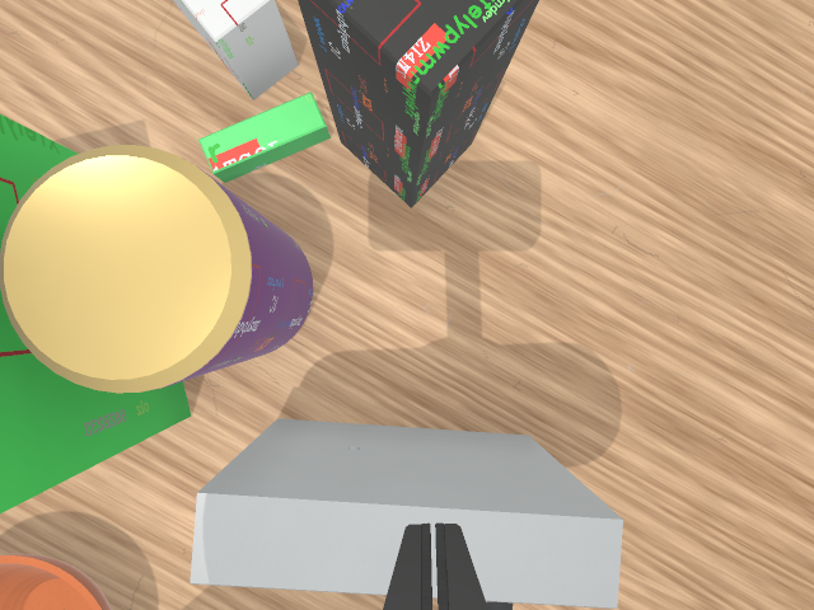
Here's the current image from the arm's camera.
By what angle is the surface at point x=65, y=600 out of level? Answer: 0 deg.
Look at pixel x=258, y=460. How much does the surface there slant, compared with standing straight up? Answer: 0 deg.
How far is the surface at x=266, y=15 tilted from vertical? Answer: 0 deg.
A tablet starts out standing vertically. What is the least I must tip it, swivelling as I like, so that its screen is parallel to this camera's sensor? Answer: 88 deg.
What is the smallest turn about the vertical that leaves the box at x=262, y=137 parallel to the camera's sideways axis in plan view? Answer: 24 deg.
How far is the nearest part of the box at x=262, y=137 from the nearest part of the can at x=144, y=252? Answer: 0.019 m.
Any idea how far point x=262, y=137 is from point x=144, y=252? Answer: 0.121 m.
